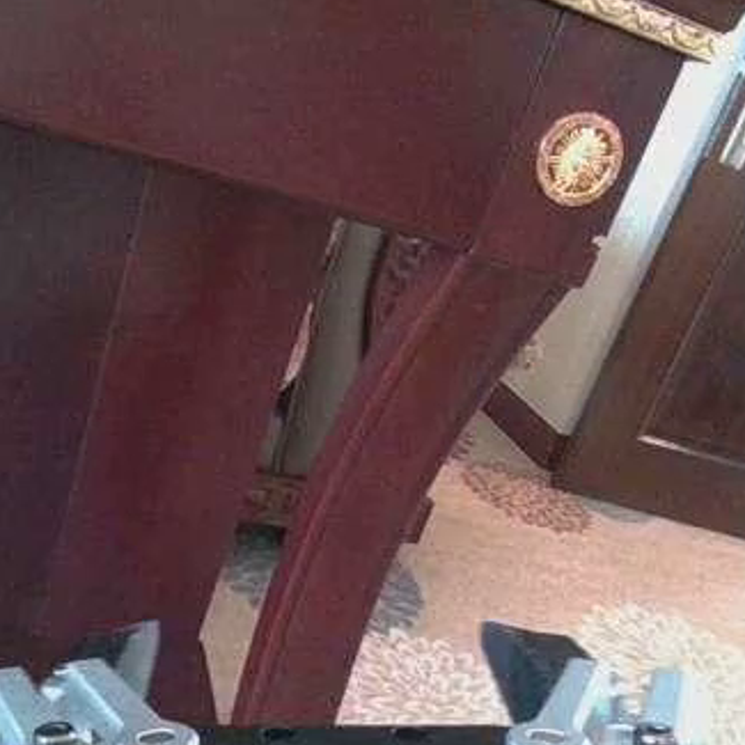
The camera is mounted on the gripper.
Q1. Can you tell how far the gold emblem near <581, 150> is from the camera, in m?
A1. 0.412 m, roughly.

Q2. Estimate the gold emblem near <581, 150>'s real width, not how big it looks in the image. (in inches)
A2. It's about 1.6 in across.

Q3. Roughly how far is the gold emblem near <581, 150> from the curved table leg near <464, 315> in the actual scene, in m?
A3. My estimate is 0.097 m.

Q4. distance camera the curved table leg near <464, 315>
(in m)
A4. Looks like 0.464 m.

